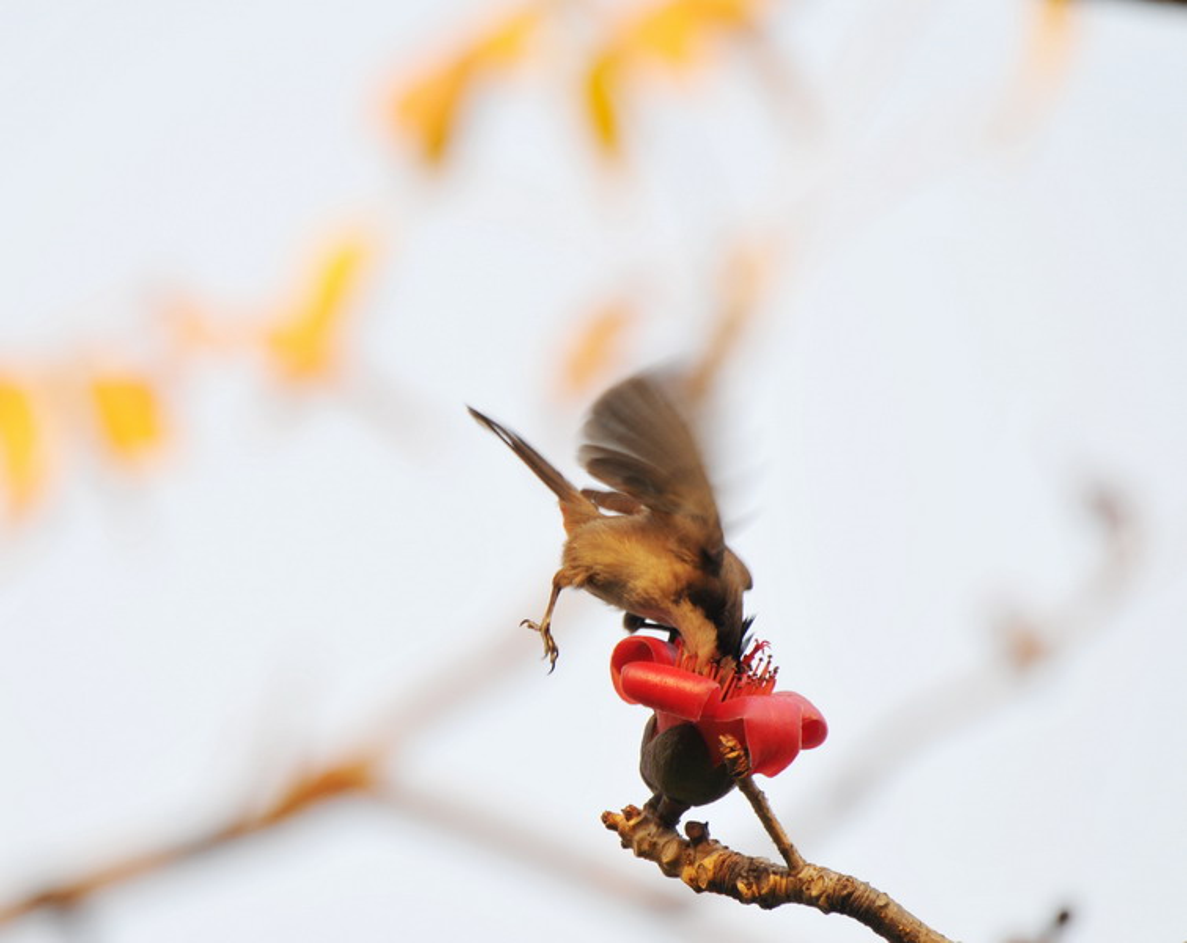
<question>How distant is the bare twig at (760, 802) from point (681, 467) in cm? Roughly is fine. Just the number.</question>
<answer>15</answer>
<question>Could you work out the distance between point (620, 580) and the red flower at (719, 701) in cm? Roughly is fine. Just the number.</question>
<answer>7</answer>
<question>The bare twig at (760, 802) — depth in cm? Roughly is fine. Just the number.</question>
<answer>85</answer>
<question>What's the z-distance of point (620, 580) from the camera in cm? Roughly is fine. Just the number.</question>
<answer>92</answer>
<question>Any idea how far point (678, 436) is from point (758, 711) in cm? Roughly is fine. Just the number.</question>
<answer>12</answer>
